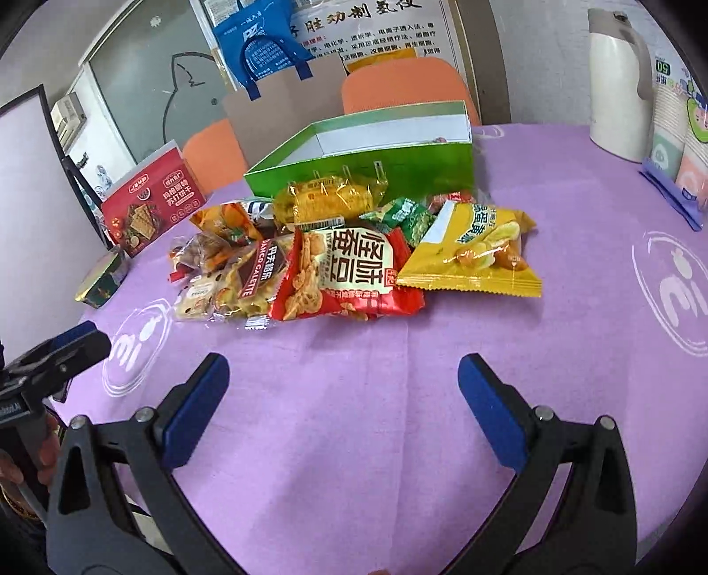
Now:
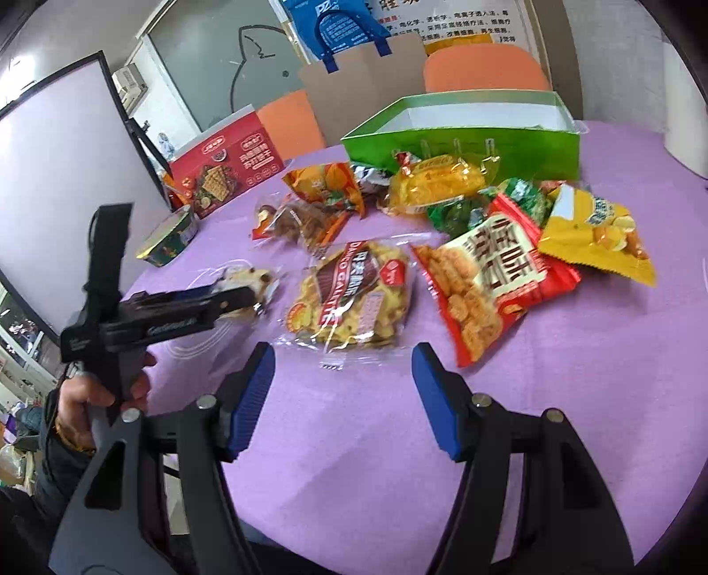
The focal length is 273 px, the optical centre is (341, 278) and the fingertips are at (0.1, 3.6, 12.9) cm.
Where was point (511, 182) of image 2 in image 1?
[397, 203]
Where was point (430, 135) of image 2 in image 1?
[324, 164]
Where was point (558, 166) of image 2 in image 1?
[452, 179]
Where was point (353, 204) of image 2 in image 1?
[253, 240]
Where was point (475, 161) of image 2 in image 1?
[363, 184]
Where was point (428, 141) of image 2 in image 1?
[319, 171]
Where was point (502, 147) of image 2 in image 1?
[393, 167]
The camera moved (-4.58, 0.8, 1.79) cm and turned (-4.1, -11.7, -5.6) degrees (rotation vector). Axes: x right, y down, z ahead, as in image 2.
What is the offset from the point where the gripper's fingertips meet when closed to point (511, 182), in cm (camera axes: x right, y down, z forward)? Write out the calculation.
Match in image 1: (397, 203)
Lens distortion: too large to triangulate
Estimated depth ≈ 19.4 cm
Right of the camera ≈ 14.9 cm
Down from the camera ≈ -8.4 cm
Offset = (right, down, depth) − fingertips = (14.9, -8.4, 19.4) − (0.1, 3.6, 12.9) = (14.8, -12.0, 6.5) cm
Is that point where the fingertips would close? no
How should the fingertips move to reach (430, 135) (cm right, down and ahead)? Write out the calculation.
Match in image 1: (324, 164)
Lens distortion: too large to triangulate
Estimated depth ≈ 24.4 cm
Right of the camera ≈ 9.2 cm
Down from the camera ≈ -14.8 cm
Offset = (right, down, depth) − fingertips = (9.2, -14.8, 24.4) − (0.1, 3.6, 12.9) = (9.1, -18.4, 11.5) cm
Is that point where the fingertips would close? no
